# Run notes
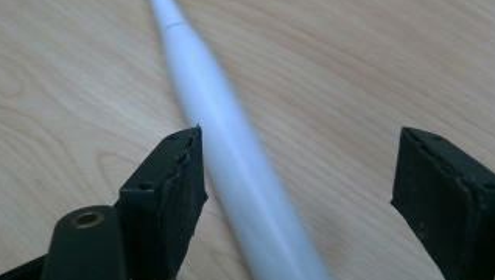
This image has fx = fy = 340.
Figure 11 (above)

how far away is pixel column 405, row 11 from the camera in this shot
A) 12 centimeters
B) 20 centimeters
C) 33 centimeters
B) 20 centimeters
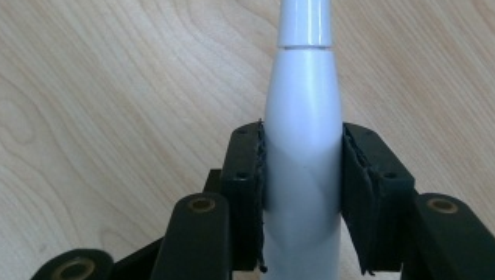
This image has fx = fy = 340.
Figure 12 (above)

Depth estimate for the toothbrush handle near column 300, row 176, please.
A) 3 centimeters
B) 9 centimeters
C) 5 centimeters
B) 9 centimeters
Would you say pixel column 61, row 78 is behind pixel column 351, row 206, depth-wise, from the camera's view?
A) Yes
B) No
A) Yes
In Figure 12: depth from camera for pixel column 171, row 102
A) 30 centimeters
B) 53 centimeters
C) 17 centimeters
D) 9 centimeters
C) 17 centimeters
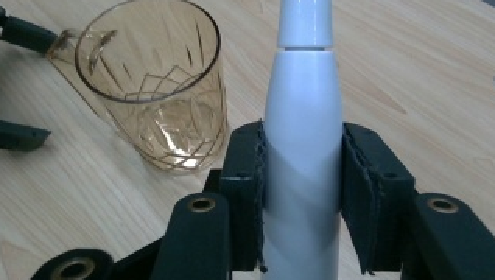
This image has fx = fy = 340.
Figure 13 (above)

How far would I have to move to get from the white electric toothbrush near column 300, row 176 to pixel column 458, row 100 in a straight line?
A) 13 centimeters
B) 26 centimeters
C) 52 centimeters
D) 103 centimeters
B) 26 centimeters
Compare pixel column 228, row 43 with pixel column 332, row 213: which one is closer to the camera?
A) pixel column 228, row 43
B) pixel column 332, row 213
B) pixel column 332, row 213
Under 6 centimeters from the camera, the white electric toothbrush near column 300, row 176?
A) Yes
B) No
B) No
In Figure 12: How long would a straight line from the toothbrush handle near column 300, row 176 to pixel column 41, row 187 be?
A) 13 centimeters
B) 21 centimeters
A) 13 centimeters
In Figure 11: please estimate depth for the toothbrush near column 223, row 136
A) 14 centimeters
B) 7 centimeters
A) 14 centimeters
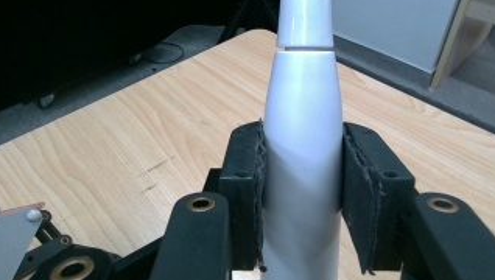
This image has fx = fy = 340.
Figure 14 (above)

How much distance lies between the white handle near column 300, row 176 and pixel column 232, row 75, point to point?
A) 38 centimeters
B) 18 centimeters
A) 38 centimeters
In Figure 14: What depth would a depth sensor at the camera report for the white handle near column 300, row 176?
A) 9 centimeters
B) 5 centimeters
A) 9 centimeters
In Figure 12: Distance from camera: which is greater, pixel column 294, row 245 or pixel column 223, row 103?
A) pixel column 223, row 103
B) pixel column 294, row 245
A) pixel column 223, row 103
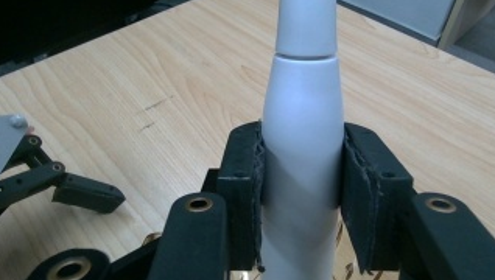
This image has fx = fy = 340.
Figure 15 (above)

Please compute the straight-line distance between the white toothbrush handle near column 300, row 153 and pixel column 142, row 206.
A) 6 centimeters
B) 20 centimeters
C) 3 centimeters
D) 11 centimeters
B) 20 centimeters
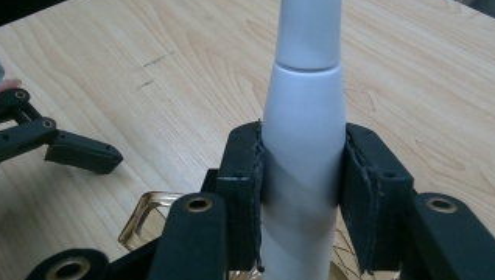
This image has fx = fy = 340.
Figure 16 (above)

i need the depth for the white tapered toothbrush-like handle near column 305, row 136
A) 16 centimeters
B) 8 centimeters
B) 8 centimeters
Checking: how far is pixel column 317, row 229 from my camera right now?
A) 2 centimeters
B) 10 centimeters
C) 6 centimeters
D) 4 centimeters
B) 10 centimeters
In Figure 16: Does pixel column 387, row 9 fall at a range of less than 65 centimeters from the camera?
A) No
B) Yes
B) Yes
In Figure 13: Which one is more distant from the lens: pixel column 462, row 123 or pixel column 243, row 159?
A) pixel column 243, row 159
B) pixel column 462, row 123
B) pixel column 462, row 123
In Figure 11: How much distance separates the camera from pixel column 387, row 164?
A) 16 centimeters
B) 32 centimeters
A) 16 centimeters
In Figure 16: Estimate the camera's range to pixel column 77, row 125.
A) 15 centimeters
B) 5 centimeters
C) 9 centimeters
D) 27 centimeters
D) 27 centimeters
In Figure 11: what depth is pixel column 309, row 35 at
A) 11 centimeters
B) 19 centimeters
B) 19 centimeters
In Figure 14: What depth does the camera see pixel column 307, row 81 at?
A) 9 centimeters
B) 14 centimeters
A) 9 centimeters
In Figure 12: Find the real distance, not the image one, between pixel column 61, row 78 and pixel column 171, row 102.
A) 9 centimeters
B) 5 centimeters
B) 5 centimeters
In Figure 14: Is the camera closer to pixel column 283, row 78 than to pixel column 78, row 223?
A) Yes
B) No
A) Yes
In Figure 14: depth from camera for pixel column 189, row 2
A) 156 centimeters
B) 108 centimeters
A) 156 centimeters
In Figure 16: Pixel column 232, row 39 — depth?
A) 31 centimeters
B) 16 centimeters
A) 31 centimeters
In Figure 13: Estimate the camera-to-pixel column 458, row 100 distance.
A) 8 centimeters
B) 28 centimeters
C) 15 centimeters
B) 28 centimeters
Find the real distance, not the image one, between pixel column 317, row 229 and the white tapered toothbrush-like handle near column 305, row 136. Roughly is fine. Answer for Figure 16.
3 centimeters
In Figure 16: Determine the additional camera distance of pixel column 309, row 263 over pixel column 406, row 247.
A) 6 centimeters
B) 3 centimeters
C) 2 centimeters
B) 3 centimeters
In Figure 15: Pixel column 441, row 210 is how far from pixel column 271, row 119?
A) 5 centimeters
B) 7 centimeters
A) 5 centimeters
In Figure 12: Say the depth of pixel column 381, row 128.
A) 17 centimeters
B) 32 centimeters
A) 17 centimeters
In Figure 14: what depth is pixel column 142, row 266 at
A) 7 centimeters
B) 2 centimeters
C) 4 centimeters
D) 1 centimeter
A) 7 centimeters
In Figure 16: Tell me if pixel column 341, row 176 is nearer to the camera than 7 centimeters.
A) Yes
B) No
B) No
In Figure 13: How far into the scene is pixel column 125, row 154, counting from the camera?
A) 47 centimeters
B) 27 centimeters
B) 27 centimeters
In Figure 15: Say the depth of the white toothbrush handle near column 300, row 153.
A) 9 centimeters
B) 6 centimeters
A) 9 centimeters
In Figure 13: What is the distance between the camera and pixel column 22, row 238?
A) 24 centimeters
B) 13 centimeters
A) 24 centimeters
